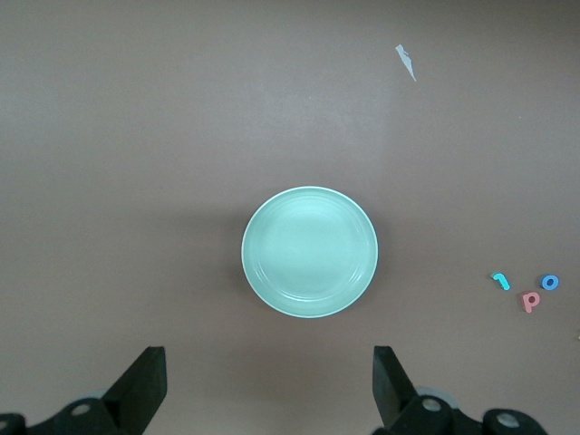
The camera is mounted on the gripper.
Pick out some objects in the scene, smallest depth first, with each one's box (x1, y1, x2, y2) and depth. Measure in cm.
white paper scrap: [395, 44, 417, 82]; 48.5 cm
mint green plate: [241, 187, 378, 317]; 52.9 cm

